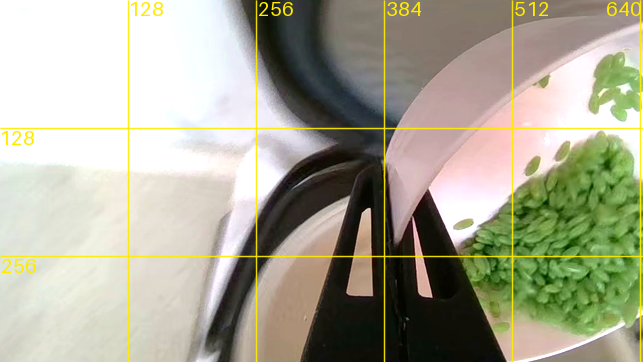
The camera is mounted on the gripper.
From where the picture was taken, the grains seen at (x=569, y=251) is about 5.9 in away.
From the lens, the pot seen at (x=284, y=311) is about 9.0 in away.
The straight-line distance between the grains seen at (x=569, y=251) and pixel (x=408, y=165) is 3.6 in.
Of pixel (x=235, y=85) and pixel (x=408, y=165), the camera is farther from pixel (x=235, y=85).
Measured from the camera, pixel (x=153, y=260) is 16.5 in away.
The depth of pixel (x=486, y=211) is 6.5 in.
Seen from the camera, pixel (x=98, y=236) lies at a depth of 16.9 in.
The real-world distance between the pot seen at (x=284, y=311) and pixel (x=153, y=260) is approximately 9.7 in.
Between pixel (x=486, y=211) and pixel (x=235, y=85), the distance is 11.1 in.
